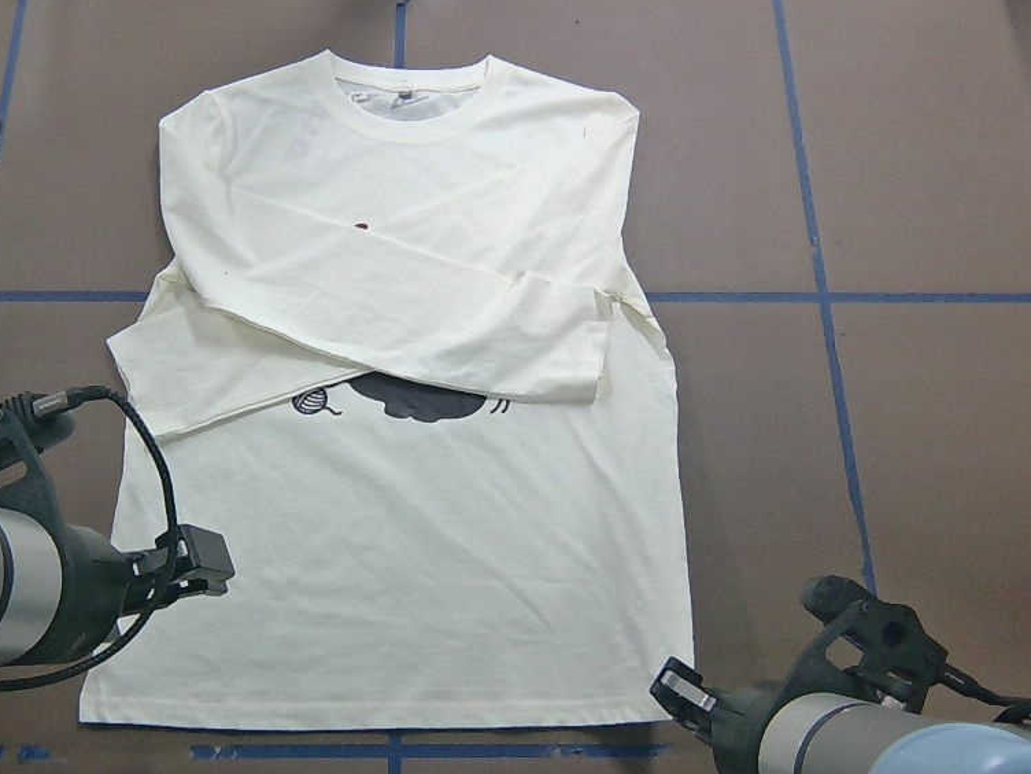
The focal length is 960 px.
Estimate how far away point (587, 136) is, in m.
0.952
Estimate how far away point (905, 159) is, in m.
0.958
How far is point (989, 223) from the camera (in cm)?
93.4
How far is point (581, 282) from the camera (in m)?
0.894
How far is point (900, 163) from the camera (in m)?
0.955
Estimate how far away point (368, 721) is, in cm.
76.2
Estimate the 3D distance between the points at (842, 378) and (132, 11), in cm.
81.0
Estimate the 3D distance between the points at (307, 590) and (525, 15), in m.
0.647
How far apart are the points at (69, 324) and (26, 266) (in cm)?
7.2
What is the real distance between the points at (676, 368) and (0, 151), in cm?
68.6
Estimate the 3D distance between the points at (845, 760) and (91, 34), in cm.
95.3
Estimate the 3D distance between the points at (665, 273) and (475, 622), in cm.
37.6
